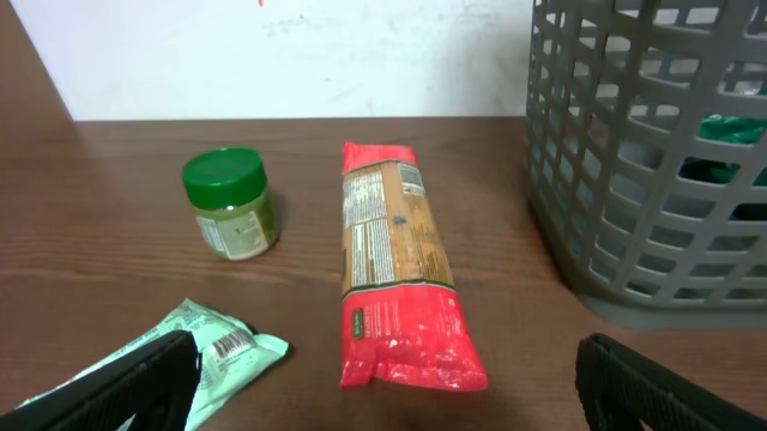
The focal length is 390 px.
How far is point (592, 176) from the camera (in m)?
0.249
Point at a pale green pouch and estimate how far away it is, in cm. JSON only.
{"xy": [237, 352], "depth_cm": 24.0}
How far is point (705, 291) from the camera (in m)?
0.252
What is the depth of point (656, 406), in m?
0.067
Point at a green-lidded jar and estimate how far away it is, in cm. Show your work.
Location: (224, 174)
Opposite edges: (216, 149), (246, 258)
Size in the image = sqrt((246 - 216)^2 + (258 - 149)^2) = 113 px
Physical size ≈ 10.1 cm
Depth = focal length * physical size / size in the image = 390 * 10.1 / 113 = 34.9 cm
